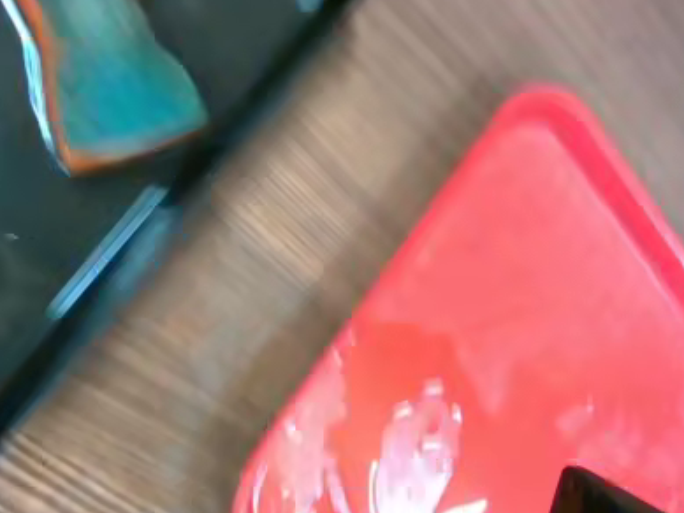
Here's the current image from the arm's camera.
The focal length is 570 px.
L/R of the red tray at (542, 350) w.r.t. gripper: Right.
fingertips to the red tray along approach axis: 208 mm.
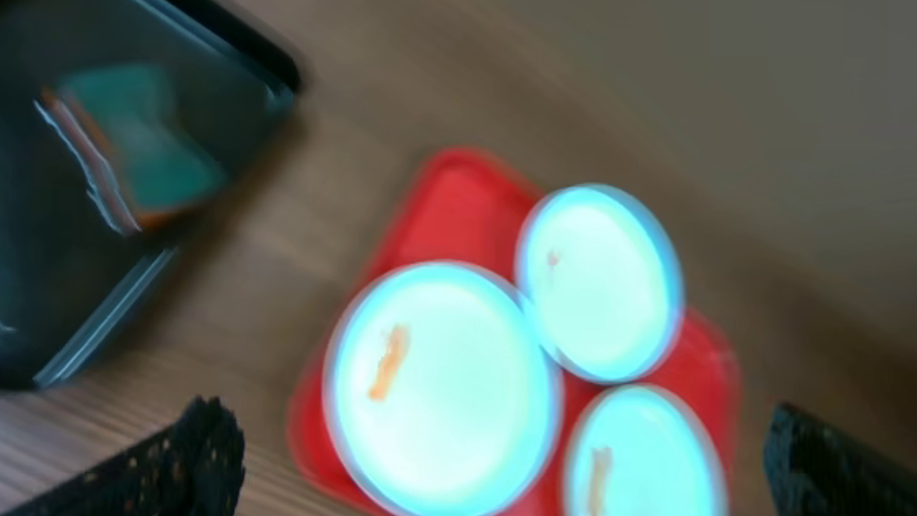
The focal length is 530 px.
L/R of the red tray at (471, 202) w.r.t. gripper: Left.
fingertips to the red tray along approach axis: 375 mm.
